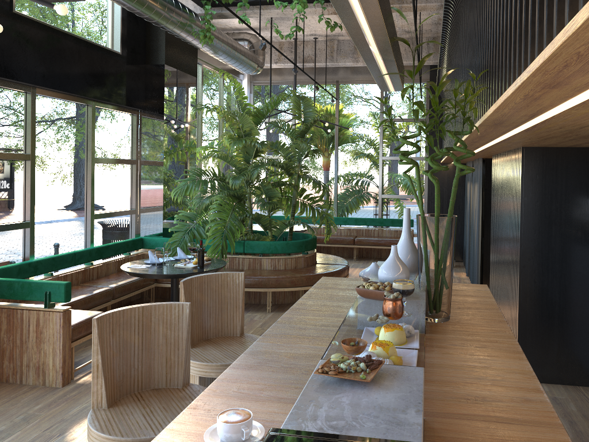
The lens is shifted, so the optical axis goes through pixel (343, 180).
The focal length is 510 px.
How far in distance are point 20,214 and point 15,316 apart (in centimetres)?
144

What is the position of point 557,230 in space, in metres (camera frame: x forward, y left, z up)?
(4.35, -1.83, -0.43)

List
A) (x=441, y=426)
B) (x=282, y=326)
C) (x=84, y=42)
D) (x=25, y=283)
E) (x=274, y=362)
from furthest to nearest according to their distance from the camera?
(x=84, y=42) → (x=25, y=283) → (x=282, y=326) → (x=274, y=362) → (x=441, y=426)

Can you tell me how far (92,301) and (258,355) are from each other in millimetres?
4075

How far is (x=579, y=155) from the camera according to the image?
4.31 metres

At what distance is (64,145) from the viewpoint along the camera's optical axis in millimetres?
5851

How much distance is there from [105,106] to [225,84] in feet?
13.5

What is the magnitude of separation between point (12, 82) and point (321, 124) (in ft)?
22.1

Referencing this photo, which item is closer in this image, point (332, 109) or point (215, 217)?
point (215, 217)

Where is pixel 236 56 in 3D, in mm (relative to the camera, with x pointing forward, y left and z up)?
(8058, 1684, 1956)

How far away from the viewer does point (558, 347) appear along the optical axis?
436cm

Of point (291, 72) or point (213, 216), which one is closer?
point (213, 216)

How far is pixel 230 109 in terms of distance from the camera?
10.7 metres

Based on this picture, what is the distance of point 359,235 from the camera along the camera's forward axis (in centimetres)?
1086

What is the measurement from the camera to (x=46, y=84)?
5.37 m

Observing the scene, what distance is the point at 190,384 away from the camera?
253cm

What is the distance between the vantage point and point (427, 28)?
9.31m

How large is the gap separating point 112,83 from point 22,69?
1.46m

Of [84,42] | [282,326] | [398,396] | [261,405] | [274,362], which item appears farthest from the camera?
[84,42]

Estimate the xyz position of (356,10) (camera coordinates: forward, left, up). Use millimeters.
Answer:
(1691, -44, 563)

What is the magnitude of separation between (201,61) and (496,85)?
309 inches

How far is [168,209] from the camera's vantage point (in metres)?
7.37

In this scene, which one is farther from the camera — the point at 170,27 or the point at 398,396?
the point at 170,27
